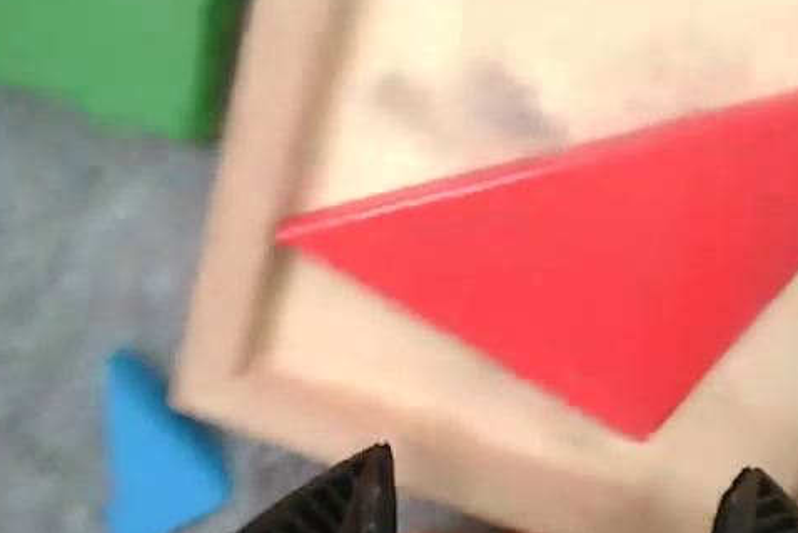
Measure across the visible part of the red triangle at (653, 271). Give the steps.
Actual size ≈ 4.5 cm
Edges: (619, 135), (685, 396)
Size in pixels = √((685 − 619)² + (396 − 135)²) = 269 px
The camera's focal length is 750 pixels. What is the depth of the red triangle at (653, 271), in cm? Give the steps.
Distance = focal length × actual size / size in pixels = 750 × 4.5 / 269 = 12.5 cm
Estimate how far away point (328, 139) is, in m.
0.12
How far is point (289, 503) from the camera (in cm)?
10.7
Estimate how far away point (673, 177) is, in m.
0.11
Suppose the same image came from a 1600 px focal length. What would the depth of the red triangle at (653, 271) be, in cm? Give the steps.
Distance = focal length × actual size / size in pixels = 1600 × 4.5 / 269 = 26.8 cm
